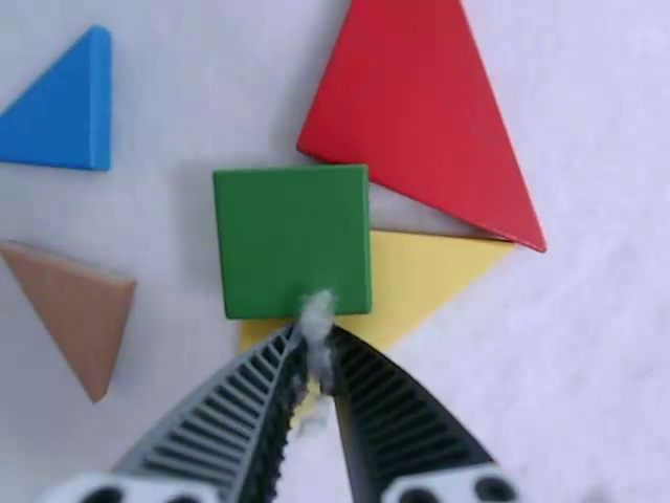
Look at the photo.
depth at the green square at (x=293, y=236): 0.102 metres
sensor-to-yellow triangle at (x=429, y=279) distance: 0.114 metres
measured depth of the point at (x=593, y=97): 0.113 metres
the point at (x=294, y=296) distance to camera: 0.105 metres
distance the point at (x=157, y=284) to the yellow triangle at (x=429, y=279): 0.070 metres
